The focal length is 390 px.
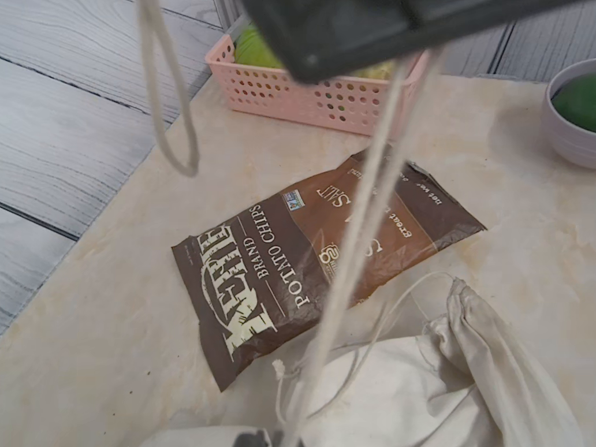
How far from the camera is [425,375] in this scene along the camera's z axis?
0.26 metres

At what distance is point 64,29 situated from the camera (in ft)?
1.43

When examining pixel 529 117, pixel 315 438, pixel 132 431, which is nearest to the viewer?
pixel 315 438

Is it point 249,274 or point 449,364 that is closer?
point 449,364

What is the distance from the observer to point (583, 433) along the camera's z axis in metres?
0.29

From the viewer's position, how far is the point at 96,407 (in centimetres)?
33.3

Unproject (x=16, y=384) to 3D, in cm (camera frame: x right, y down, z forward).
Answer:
(-28.0, 15.0, 35.3)

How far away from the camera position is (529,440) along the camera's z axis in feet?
0.75

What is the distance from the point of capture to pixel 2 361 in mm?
369

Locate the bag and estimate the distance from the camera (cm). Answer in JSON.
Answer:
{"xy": [438, 399], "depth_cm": 25.2}

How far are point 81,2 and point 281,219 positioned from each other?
0.36 metres

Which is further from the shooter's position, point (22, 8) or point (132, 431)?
point (22, 8)

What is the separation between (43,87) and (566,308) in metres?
0.56

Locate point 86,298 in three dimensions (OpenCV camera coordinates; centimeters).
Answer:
(-23.3, 7.7, 39.9)

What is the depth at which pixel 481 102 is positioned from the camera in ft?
1.59

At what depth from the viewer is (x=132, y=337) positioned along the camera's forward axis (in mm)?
368

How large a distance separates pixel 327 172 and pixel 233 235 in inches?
4.59

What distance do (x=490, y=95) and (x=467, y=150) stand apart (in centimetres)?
9.1
